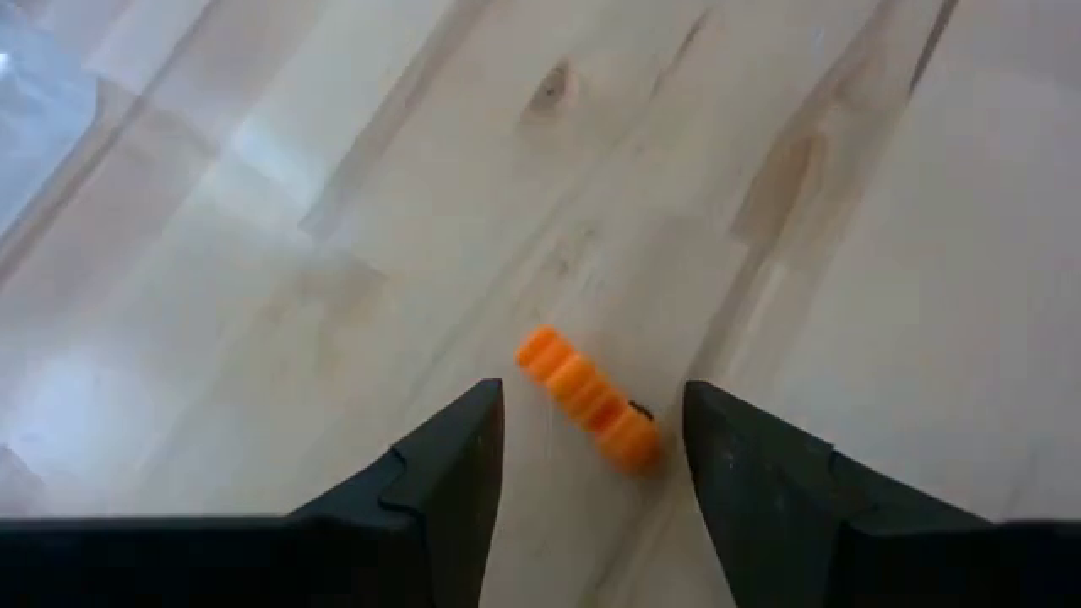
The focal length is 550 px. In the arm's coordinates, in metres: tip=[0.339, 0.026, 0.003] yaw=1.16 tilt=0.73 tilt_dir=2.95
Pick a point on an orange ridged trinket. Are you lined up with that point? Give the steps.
Orange ridged trinket: at (585, 401)
Spot straight below the gripper: (597, 407)
Offset right in the image ≈ -0.003 m
Offset up in the image ≈ 0.001 m
Image right, in the arm's axes = (cos(yaw), sin(yaw)) = (cos(1.16), sin(1.16)) = (0.399, 0.917)
Image up, in the arm's axes = (-sin(yaw), cos(yaw)) = (-0.917, 0.399)
Move = offset right × image right + offset up × image up = -0.003 × (0.399, 0.917) + 0.001 × (-0.917, 0.399) = (-0.002, -0.002) m
Target = tip + move = (0.339, 0.026) + (-0.002, -0.002) = (0.337, 0.024) m
Distance to move = √((-0.002)² + (-0.002)²) = 0.003 m
Lined up (within 0.02 m)? 0.003 < 0.02, so yes
